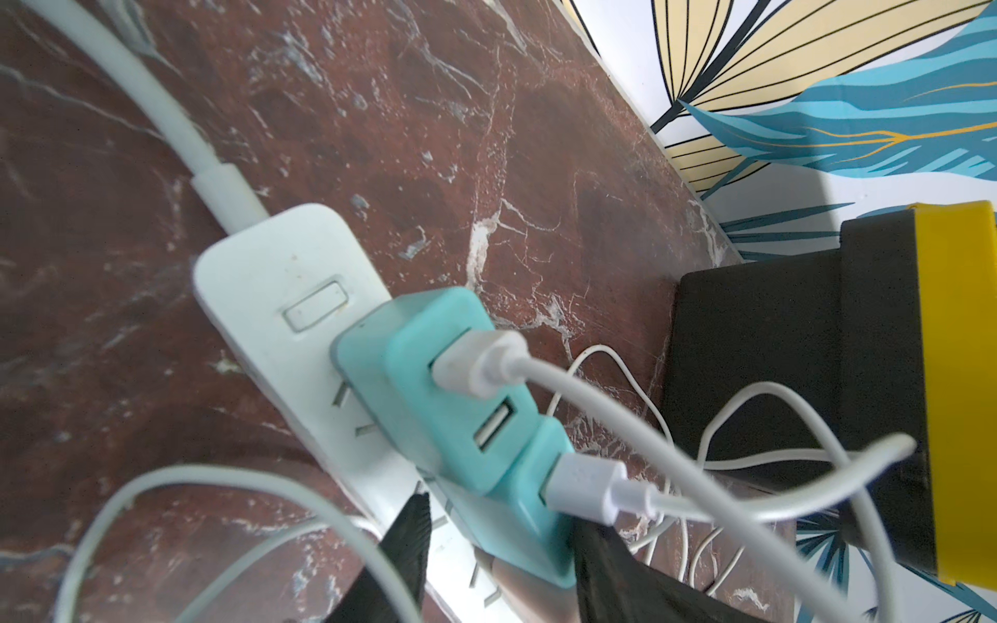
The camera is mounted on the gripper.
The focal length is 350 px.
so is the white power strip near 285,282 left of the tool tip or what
yep
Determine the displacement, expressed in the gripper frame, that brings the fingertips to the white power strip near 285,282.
left: 2.2 in, up: 2.1 in, forward: 0.9 in
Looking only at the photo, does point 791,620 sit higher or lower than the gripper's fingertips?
lower
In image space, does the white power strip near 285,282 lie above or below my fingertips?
above
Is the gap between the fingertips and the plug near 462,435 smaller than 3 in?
yep
